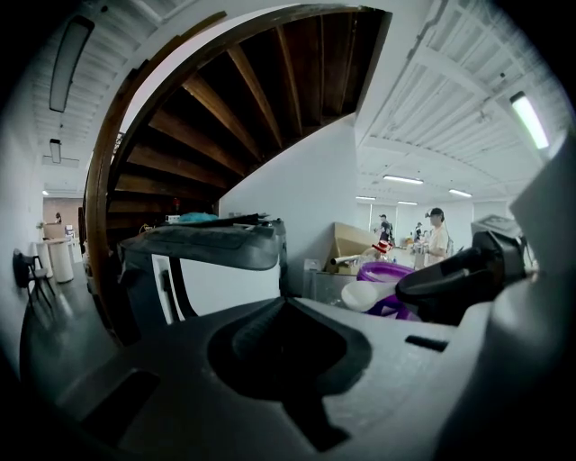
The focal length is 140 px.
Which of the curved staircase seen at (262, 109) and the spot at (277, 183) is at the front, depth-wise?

The curved staircase seen at (262, 109)

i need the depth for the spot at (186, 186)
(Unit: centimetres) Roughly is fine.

119 centimeters

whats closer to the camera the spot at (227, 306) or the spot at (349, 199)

The spot at (227, 306)

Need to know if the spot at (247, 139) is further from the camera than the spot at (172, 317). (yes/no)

Yes

